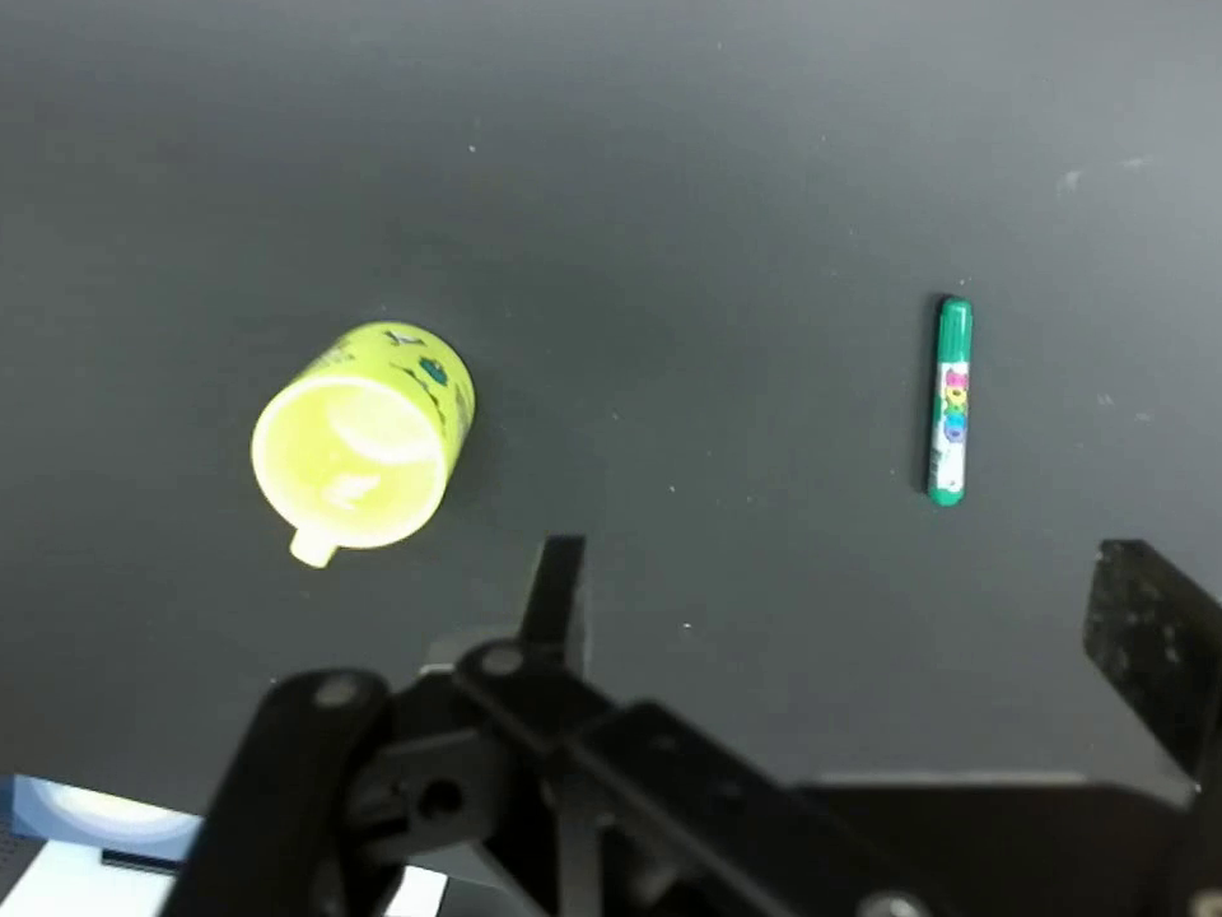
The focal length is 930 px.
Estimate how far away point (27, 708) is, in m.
0.591
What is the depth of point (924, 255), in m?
0.497
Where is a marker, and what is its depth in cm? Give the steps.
Pixel: (951, 399)
Edge pixels: (945, 505), (958, 298)
Span in the image = √((958 - 945)² + (505 - 298)²) = 207 px
Actual span ≈ 11.8 cm
Distance = focal length × actual span / span in the image = 930 × 11.8 / 207 = 53.0 cm
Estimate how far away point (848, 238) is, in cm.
49.2
